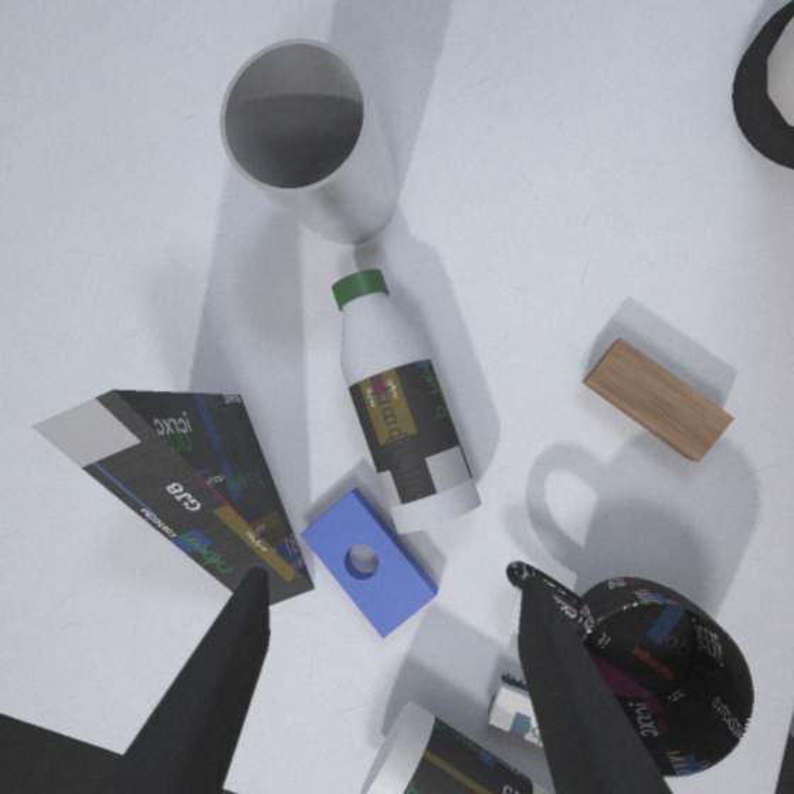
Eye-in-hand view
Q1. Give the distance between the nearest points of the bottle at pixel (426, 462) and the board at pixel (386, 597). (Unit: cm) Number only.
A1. 1.0

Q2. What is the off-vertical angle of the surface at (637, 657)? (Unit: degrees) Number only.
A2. 90

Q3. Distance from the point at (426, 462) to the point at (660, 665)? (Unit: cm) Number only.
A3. 17.5

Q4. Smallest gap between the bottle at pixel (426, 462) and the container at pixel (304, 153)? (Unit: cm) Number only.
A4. 2.3

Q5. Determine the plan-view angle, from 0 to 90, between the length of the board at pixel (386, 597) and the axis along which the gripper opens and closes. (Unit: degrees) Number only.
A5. 48

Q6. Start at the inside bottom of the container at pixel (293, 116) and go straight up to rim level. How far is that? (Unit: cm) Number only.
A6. 10.1

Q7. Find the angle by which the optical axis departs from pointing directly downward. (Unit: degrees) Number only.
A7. 9

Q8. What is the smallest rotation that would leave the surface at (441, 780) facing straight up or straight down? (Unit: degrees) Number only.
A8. 35

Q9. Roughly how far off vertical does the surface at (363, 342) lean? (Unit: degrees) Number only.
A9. 66

